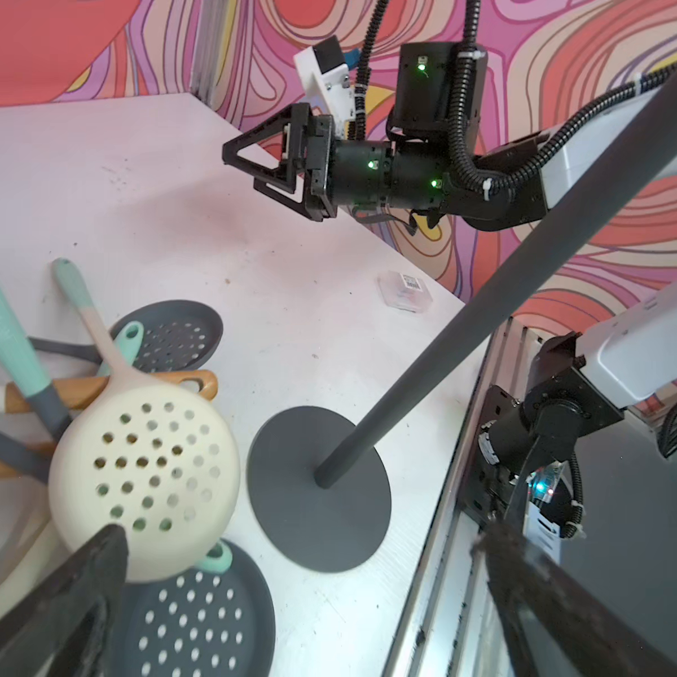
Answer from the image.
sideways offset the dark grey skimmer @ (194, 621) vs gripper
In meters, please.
left by 0.072
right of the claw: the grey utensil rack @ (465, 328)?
Yes.
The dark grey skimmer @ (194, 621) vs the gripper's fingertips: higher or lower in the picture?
Lower.
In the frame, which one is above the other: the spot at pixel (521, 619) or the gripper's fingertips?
The gripper's fingertips.
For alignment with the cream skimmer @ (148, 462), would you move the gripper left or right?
left
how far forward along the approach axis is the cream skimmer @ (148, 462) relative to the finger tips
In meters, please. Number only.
0.092
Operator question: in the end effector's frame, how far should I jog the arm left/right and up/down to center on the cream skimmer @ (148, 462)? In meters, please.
left by 0.086 and down by 0.065
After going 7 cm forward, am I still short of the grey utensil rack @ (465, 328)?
Yes.
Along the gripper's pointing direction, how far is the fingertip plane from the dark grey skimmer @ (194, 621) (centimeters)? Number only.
8.0
